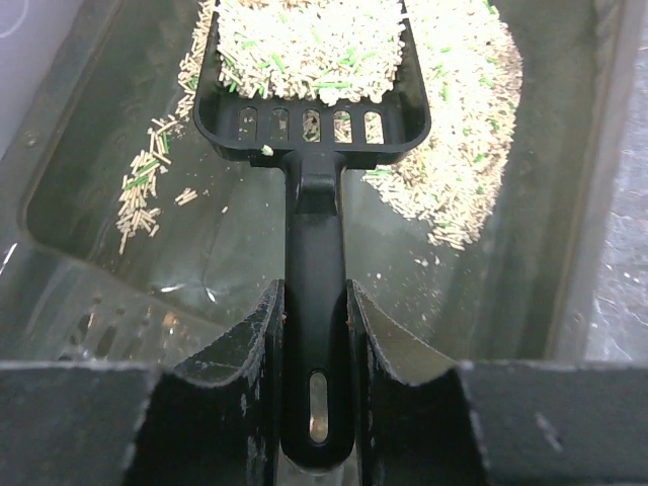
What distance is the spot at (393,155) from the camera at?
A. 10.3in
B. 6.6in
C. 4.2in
B. 6.6in
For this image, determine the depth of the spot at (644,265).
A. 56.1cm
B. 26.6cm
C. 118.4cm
B. 26.6cm
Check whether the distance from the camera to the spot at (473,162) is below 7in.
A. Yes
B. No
B. No
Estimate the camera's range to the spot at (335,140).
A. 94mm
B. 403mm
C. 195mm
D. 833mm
C. 195mm
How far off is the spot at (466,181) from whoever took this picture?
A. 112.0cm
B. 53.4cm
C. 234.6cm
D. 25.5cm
D. 25.5cm
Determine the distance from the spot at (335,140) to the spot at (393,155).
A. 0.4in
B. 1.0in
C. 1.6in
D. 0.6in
C. 1.6in
